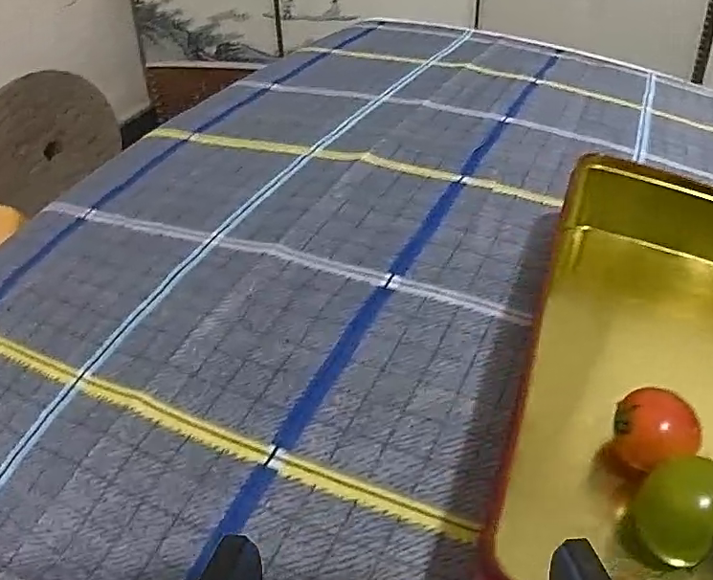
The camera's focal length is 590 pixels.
> Camera-to-tin @ column 698, row 206 range, in mm?
269mm
> Determine the additional camera distance of the surface at column 529, row 42 over the surface at column 321, row 137. Report lengths in mm.
197mm
> Tell me the distance between the camera and the surface at column 274, row 447. Report lengths in mm.
210mm
> Could you work out the distance between the grey disc @ column 44, row 148 and the surface at column 275, row 234, in mm?
1344mm
